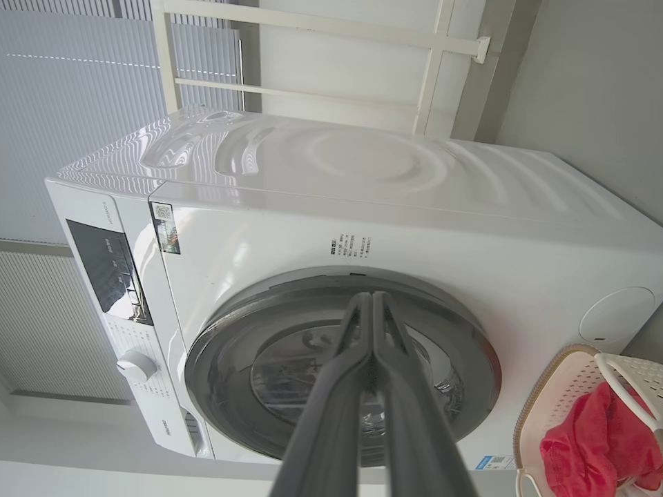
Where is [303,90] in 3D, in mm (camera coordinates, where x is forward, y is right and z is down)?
(1248, -95, -551)

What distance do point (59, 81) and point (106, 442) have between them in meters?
1.91

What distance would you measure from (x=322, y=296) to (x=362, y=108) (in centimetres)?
102.4

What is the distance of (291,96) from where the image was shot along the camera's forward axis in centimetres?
123.4

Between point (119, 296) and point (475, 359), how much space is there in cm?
49.4

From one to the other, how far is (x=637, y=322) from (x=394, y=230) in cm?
39.2

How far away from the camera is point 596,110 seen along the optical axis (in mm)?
649

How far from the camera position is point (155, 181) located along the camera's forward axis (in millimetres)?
433

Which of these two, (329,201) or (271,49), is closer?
(329,201)

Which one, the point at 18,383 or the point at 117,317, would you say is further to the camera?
the point at 18,383

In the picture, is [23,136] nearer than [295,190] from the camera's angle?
No

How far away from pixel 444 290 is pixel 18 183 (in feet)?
6.14

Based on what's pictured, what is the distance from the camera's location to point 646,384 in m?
0.33

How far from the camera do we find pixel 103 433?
205.9 cm

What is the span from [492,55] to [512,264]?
0.89 metres

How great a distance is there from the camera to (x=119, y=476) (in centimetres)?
185.8

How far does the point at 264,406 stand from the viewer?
58.1 centimetres

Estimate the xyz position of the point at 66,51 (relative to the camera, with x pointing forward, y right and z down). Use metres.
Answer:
(1.281, -0.919, -0.685)

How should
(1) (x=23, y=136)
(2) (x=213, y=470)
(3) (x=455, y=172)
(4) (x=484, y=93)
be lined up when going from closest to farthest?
(3) (x=455, y=172) < (4) (x=484, y=93) < (1) (x=23, y=136) < (2) (x=213, y=470)

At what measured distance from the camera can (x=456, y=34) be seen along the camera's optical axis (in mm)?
1124

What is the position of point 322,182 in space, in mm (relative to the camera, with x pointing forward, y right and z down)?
(462, -11, -86)

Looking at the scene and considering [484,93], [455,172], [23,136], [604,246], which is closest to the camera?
[604,246]

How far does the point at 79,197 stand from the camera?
0.41 metres
